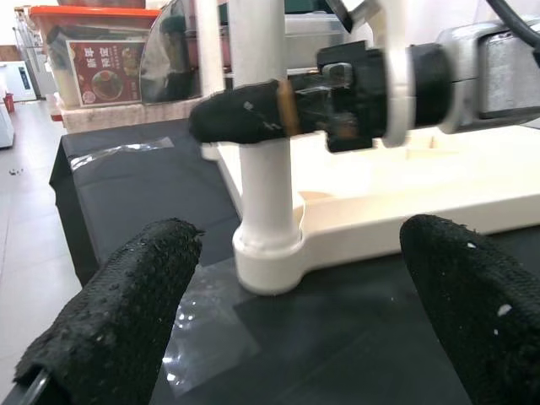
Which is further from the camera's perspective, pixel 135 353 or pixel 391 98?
pixel 391 98

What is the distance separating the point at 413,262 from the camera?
9.6 centimetres

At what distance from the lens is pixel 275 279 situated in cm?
25.0

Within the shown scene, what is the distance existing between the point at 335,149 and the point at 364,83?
0.128ft

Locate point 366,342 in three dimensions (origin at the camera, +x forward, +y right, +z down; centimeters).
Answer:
(21.1, 5.7, 8.6)

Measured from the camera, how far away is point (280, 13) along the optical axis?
198 millimetres

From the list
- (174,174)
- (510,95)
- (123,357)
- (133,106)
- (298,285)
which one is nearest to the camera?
(123,357)

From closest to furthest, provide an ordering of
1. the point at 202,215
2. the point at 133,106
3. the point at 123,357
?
the point at 123,357, the point at 202,215, the point at 133,106

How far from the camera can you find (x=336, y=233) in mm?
268

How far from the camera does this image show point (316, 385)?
18.7 cm

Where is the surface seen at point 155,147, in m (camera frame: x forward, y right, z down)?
(0.599, -0.203, -0.095)

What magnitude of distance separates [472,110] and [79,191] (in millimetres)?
453

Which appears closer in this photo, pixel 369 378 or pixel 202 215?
pixel 369 378

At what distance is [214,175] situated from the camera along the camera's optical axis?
47.8 centimetres

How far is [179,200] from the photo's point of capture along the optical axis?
0.407 meters

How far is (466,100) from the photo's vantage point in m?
0.178

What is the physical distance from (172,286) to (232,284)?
0.190 metres

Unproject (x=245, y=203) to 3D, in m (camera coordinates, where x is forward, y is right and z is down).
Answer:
(0.247, -0.019, 0.001)

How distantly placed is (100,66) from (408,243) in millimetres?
1160

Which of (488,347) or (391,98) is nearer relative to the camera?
(488,347)

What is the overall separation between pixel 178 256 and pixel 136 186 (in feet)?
1.304

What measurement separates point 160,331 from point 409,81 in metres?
0.165

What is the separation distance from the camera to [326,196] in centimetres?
39.2
